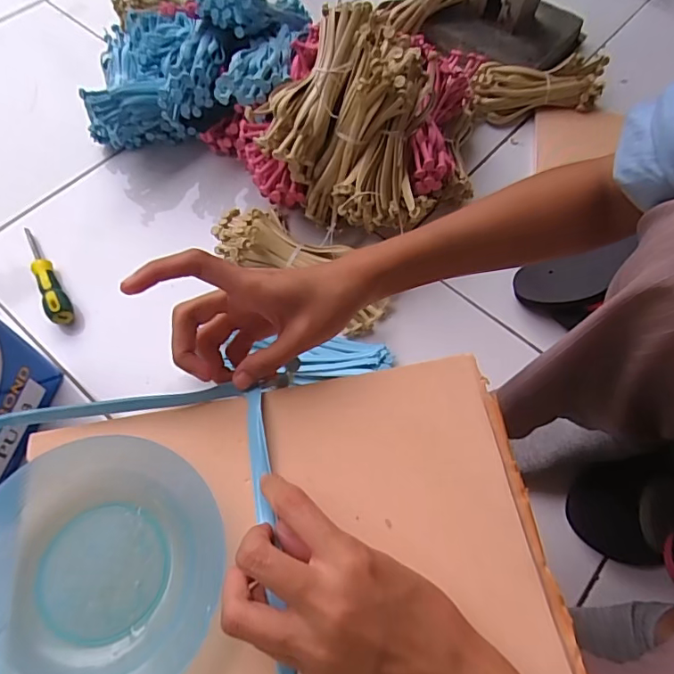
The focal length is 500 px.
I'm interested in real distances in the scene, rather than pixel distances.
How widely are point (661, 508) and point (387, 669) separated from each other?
0.400m

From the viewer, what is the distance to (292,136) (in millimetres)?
551

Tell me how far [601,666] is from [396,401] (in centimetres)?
22.3

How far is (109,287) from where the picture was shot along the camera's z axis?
0.686 metres

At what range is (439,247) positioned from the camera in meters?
0.336

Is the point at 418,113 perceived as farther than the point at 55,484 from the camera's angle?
Yes

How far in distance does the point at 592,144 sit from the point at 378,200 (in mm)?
388

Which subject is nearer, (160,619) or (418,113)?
(160,619)

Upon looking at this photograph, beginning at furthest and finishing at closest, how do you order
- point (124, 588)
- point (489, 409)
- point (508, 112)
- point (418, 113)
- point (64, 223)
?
1. point (508, 112)
2. point (64, 223)
3. point (418, 113)
4. point (489, 409)
5. point (124, 588)

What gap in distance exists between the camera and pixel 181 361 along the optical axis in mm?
295

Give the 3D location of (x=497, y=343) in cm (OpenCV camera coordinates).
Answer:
(19.9, 0.8, 61.9)

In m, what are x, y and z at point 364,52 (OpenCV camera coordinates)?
(0.030, -0.310, 0.539)

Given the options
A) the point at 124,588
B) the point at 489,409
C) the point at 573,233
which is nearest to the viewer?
the point at 124,588

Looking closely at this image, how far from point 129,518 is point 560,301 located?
1.660 ft

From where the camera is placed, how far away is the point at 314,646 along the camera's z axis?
0.220m

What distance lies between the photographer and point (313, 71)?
0.567 meters

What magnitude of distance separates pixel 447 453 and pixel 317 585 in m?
0.119

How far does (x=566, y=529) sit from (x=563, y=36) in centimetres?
75.0

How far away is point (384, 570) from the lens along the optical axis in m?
0.235

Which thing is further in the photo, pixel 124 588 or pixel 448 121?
pixel 448 121

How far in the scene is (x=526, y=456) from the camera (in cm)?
52.6

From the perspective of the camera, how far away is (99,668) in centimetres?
24.2

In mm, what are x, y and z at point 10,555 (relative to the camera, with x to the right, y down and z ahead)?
(-168, 113, 259)
